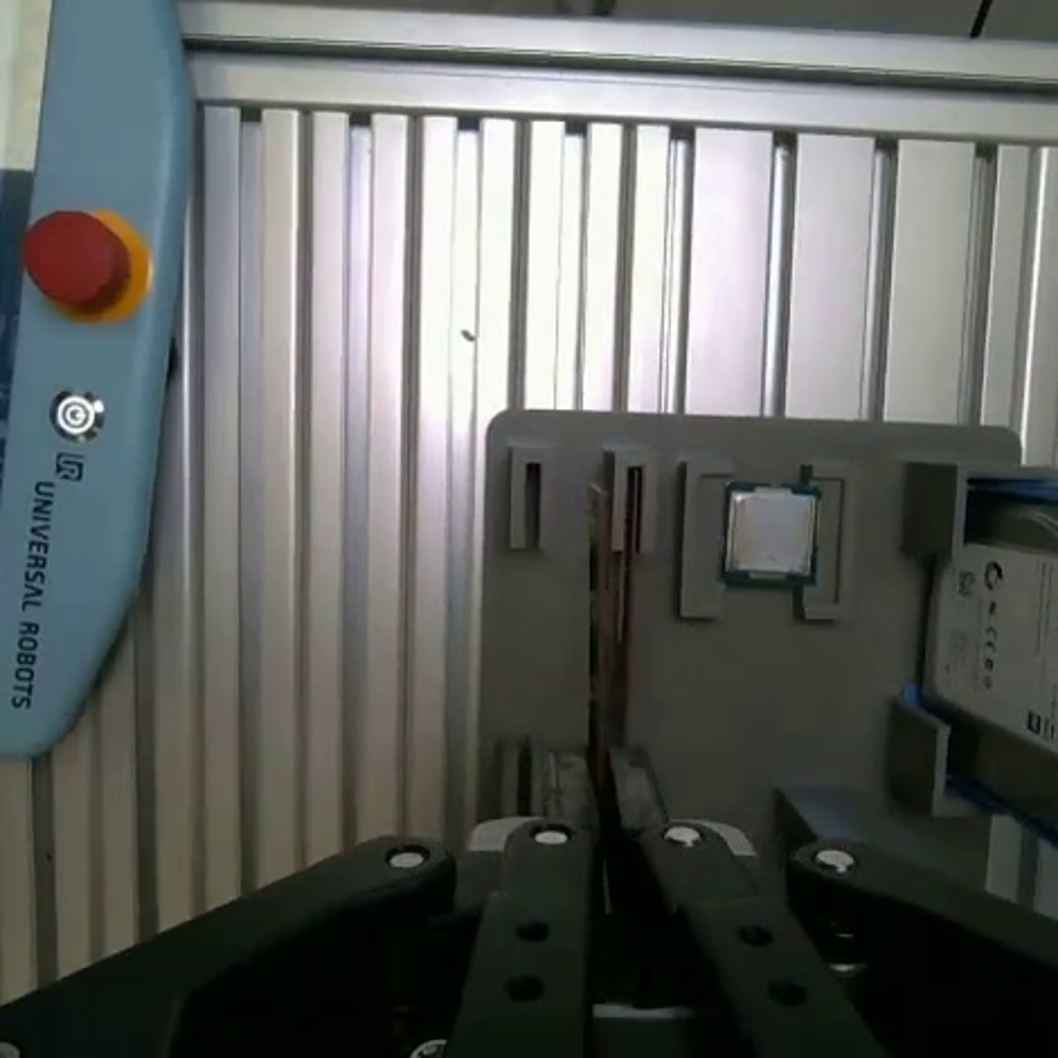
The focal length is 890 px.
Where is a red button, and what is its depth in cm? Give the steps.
Pixel: (75, 257)
Edge pixels: (43, 293), (108, 227)
Apparent size = sqrt((108 - 43)**2 + (293 - 227)**2) = 93 px
Actual size ~ 2.9 cm
Distance = focal length * actual size / apparent size = 890 * 2.9 / 93 = 27.8 cm
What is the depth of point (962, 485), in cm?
30.3
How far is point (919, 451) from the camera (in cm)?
33.9
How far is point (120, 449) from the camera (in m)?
0.30
